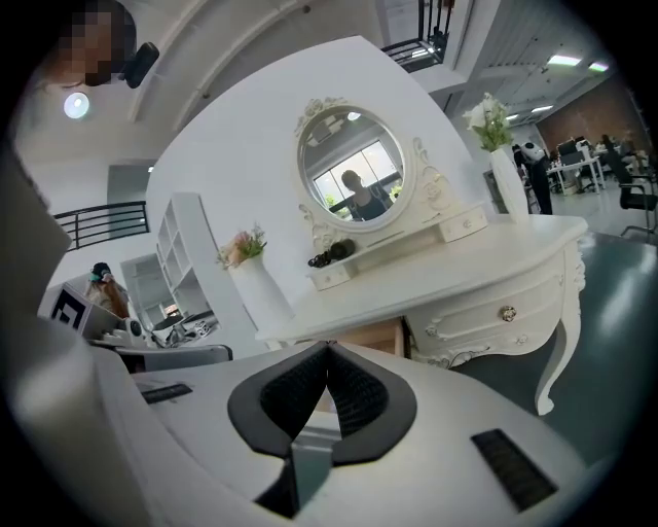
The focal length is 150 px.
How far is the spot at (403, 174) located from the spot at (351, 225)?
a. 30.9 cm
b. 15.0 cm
a
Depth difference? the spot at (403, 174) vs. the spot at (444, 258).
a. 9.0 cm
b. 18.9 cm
b
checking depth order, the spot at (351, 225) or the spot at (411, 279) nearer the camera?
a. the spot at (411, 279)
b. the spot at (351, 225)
a
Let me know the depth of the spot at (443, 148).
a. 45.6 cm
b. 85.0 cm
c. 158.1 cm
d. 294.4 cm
a
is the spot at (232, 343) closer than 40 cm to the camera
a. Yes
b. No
b
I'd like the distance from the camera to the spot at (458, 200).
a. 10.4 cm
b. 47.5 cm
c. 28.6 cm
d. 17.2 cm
b
